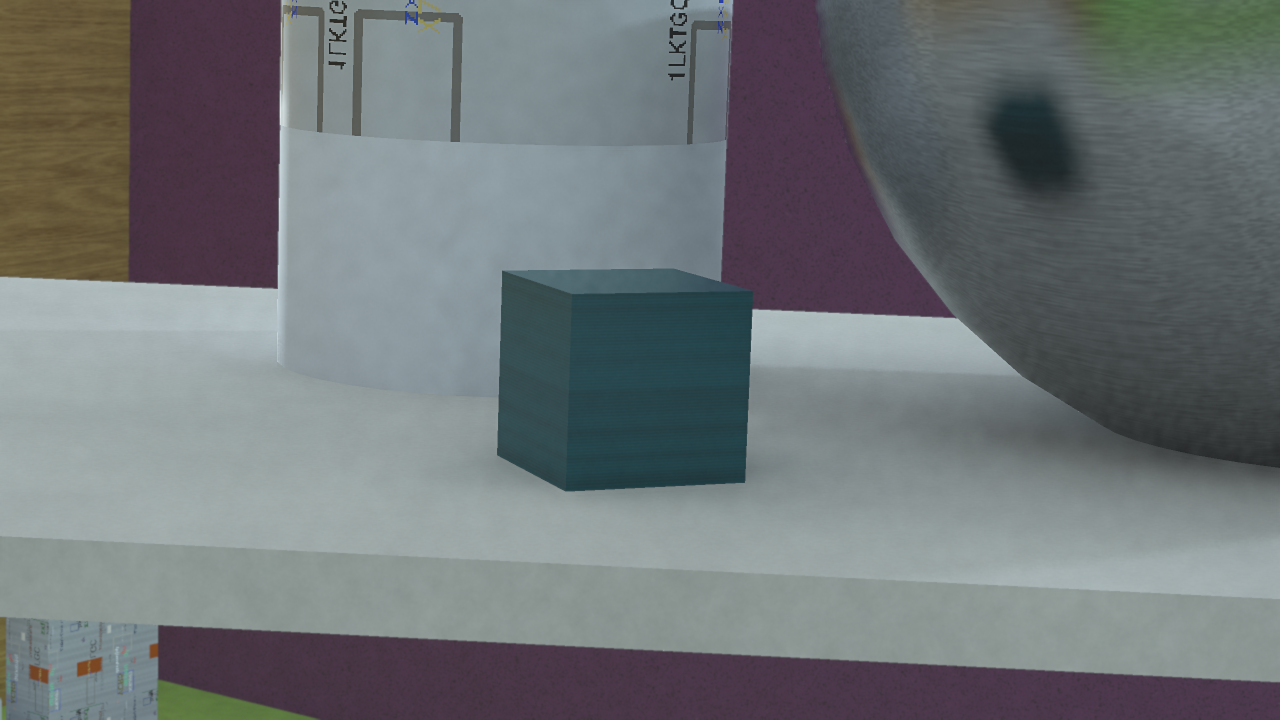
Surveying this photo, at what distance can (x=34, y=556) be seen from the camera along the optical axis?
28.8cm

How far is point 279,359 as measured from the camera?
42.3cm

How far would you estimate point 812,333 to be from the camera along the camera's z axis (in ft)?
1.592

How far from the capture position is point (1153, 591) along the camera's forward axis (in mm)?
281

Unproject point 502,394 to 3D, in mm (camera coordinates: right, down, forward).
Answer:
(-19, 5, 345)

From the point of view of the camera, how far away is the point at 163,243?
4.541 meters

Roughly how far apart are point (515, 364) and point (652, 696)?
12.274ft

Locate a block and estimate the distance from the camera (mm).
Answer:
(624, 377), 325 mm

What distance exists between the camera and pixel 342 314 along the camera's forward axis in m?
0.403

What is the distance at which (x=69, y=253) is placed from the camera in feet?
14.664

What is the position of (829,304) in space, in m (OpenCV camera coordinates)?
(0.286, -0.084, 3.786)

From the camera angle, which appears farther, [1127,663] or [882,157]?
[882,157]

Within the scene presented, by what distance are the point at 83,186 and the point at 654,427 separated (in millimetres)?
4281

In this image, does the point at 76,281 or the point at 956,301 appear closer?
the point at 956,301

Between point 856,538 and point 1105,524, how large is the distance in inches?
1.39

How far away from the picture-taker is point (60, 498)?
1.015 feet

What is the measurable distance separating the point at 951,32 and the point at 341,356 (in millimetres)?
120

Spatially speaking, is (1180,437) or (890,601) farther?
(1180,437)
